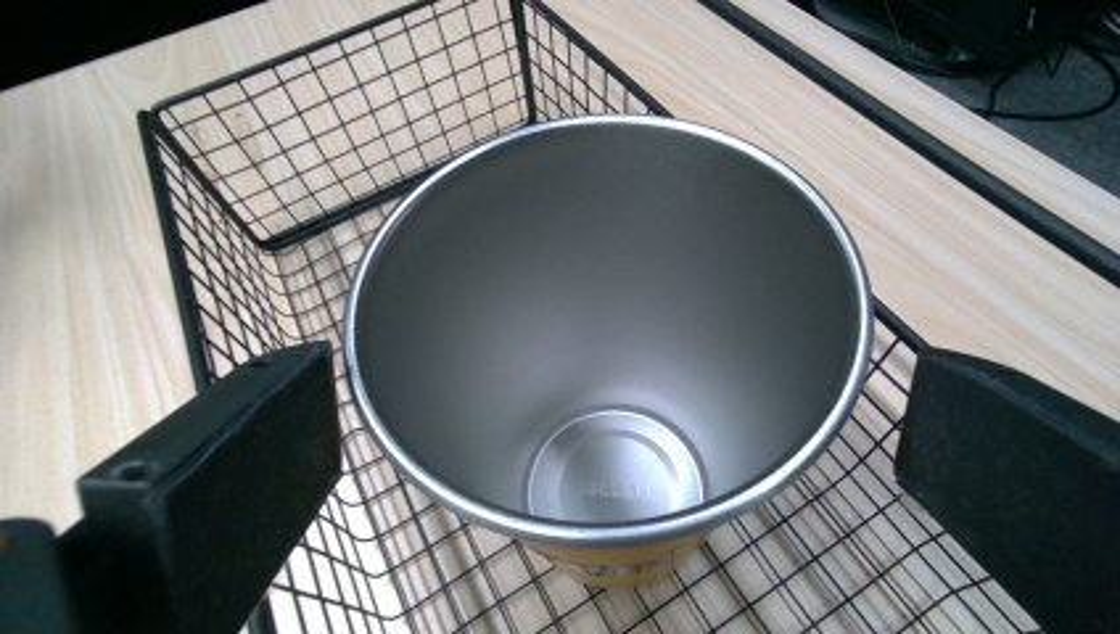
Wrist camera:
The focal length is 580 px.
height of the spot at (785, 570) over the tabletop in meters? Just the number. 0.000
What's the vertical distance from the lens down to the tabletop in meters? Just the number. 0.191
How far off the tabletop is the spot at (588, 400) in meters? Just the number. 0.021
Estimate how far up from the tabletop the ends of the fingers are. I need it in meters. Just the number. 0.092
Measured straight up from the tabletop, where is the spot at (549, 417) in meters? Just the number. 0.021
